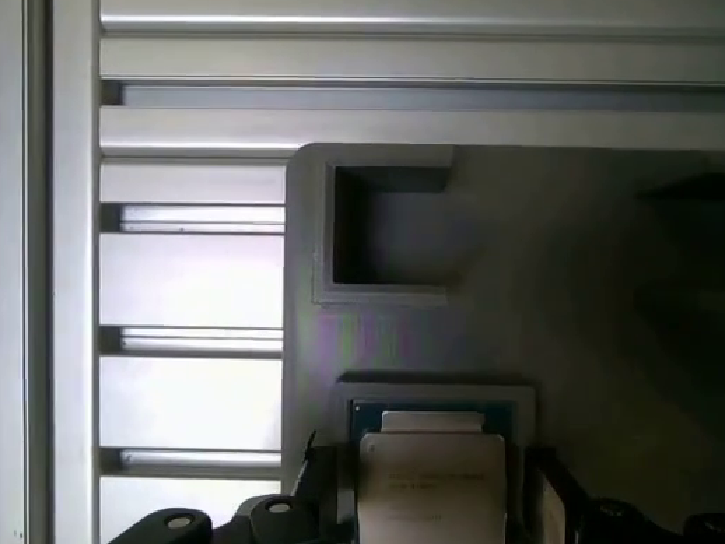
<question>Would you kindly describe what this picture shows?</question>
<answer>A robot gripper's black fingers are around a metal-topped computer chip at a dark grey fixture with recessed slots, which rests on a slotted silver metal surface.</answer>
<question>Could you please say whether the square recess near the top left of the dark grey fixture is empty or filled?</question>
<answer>Empty</answer>
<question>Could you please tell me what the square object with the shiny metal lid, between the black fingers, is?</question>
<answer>A computer processor (CPU)</answer>
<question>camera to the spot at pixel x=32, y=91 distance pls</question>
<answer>about 183 mm</answer>
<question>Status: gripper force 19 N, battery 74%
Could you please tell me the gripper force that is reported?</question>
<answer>19 N</answer>
